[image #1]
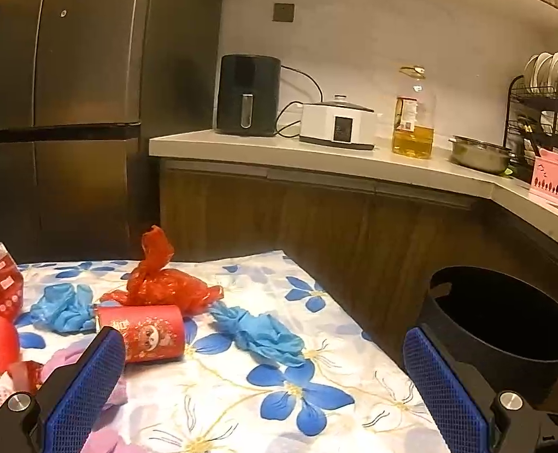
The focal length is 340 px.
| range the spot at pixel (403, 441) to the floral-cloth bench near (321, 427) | 7.5 centimetres |
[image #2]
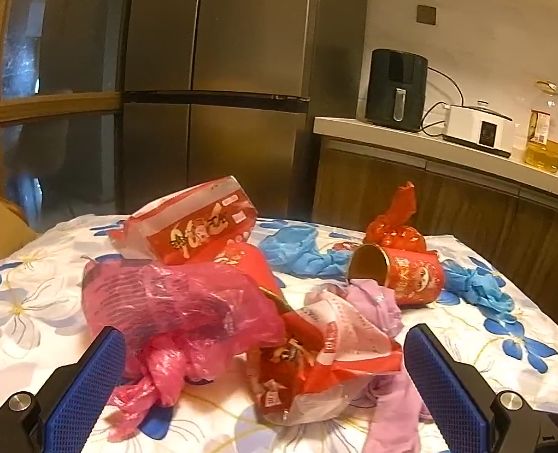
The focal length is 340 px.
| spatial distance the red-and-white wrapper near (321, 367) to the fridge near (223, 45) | 93.7 centimetres |
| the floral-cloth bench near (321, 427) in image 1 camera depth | 24.8 centimetres |
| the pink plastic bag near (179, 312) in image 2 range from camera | 17.0 centimetres |
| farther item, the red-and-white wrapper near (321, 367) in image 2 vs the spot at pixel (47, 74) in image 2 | The spot at pixel (47, 74) in image 2 |
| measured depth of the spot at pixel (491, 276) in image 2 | 33.8 centimetres |
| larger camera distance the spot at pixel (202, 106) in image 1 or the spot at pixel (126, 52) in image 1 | The spot at pixel (202, 106) in image 1 |
